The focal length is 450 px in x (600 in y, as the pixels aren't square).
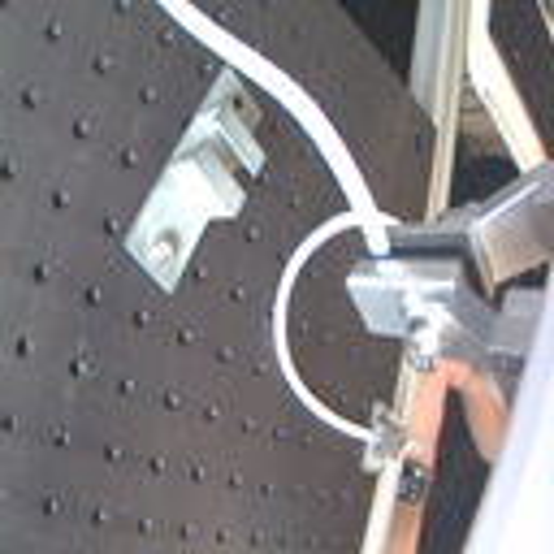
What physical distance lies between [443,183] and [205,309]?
264 mm

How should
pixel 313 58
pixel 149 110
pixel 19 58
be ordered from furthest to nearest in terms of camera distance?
pixel 313 58 > pixel 149 110 > pixel 19 58

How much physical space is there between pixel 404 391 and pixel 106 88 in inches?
10.64

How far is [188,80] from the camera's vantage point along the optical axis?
21.5 centimetres

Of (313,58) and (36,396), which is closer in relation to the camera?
(36,396)

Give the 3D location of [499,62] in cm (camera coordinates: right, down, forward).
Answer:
(28.8, -20.3, 50.7)

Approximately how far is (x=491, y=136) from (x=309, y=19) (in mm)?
1261

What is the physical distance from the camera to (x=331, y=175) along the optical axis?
0.922ft

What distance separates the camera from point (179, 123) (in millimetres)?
213

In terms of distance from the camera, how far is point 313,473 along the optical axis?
0.282 metres

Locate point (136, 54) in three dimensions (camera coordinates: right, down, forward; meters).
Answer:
(-0.064, -0.078, 0.197)

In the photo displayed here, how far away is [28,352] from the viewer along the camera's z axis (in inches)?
6.76

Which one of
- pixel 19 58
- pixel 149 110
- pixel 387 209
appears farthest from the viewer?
pixel 387 209

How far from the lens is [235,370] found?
240 mm

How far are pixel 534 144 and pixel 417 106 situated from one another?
0.374 meters

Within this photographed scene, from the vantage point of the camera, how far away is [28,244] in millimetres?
170

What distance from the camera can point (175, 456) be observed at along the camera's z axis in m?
0.218

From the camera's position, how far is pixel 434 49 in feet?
1.373

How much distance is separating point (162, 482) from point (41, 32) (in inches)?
6.61

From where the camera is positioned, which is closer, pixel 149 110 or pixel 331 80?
pixel 149 110

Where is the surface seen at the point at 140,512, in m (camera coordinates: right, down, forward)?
(-0.065, 0.088, 0.207)

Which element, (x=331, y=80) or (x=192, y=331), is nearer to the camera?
(x=192, y=331)

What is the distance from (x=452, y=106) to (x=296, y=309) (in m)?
0.255
